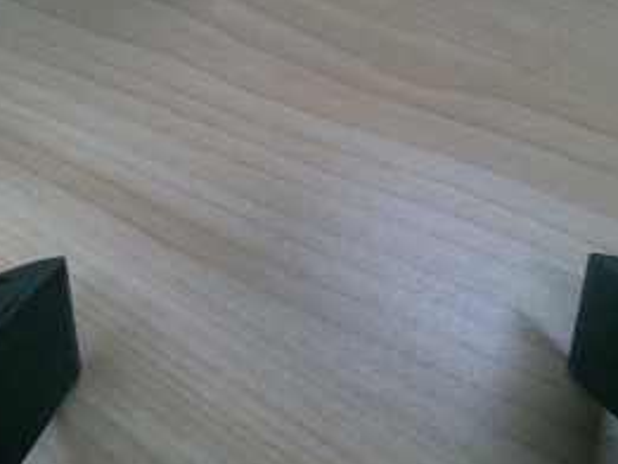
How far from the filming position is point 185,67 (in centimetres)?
12.8

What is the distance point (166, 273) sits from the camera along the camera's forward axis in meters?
0.103

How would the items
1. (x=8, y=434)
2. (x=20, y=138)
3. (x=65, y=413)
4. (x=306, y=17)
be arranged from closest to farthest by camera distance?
(x=8, y=434) < (x=65, y=413) < (x=20, y=138) < (x=306, y=17)

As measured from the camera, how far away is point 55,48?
129 millimetres

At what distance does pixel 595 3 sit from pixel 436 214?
3.35 inches

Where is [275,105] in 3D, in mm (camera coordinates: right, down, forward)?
(-8, -31, 124)

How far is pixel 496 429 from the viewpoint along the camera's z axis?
9.4 cm

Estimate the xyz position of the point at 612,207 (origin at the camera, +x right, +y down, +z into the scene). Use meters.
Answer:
(0.066, -0.005, 0.116)

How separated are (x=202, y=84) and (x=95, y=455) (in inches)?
3.39

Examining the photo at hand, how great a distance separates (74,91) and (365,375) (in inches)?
3.77

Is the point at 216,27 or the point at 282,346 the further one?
the point at 216,27

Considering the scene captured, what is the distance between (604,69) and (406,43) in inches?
1.97

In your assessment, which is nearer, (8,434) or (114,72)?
(8,434)

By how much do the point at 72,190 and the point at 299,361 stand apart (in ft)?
0.204

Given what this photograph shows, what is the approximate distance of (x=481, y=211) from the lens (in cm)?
11.3

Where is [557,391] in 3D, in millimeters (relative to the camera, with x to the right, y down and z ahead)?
(46, 30, 97)

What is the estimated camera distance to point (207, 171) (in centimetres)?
11.4

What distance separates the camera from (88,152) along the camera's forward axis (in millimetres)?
115

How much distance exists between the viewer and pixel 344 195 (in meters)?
0.113

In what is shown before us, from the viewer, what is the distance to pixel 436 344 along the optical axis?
10.0cm

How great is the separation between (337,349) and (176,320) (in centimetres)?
3.2

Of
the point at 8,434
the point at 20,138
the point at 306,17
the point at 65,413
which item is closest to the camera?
the point at 8,434
